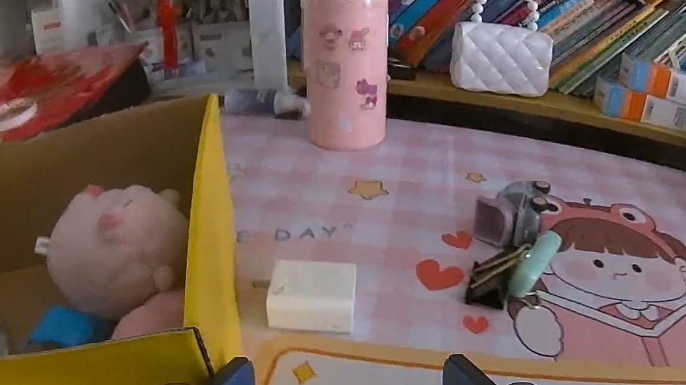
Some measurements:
A tally swapped the sizes of the two items. Which item, the pink cylinder seen at column 344, row 69 or the white charger block seen at column 311, row 296, did it record as the large one?
the white charger block
Moving sideways at a steady speed, the white quilted purse would exit the picture quickest by heading which way, right or left?
right
Which arrow key, left or right, moves a cursor on this image from the white quilted purse toward the pink cylinder seen at column 344, row 69?
left
In top-left-origin pixel coordinates, is the y of the pink cylinder seen at column 344, row 69 minus the y of the pink plush pig positive or negative?
negative
With image x growing to the right, if the target is the black binder clip and the gripper is at the white charger block seen at column 311, row 296, is the error (target x minus gripper x) positive or negative?
positive
For an observer opposite the camera and looking at it, does the pink cylinder seen at column 344, row 69 appear to the left of the black binder clip?
no
